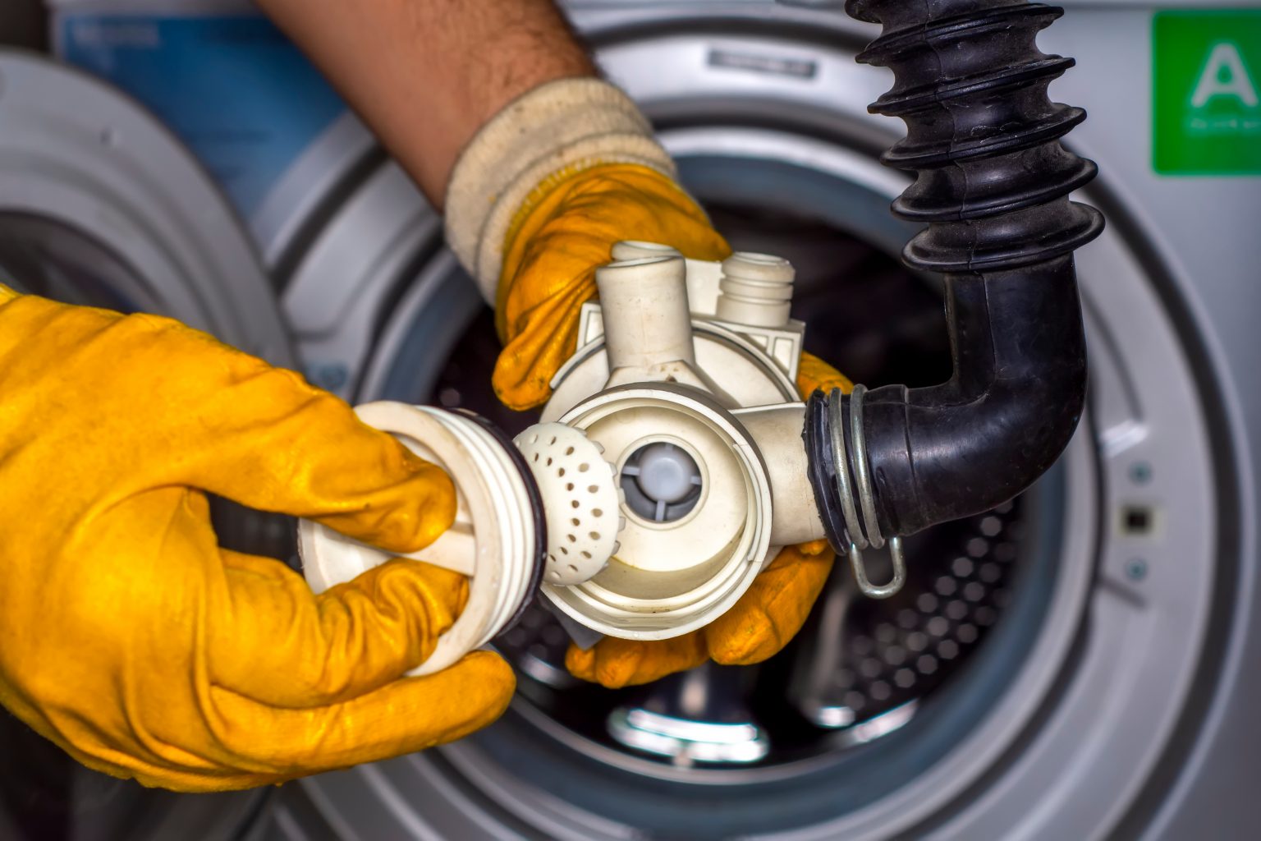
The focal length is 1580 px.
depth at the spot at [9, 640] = 382 millimeters
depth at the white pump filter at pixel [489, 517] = 390 millimeters
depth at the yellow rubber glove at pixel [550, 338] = 503 millimeters
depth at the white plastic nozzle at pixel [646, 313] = 441 millimeters
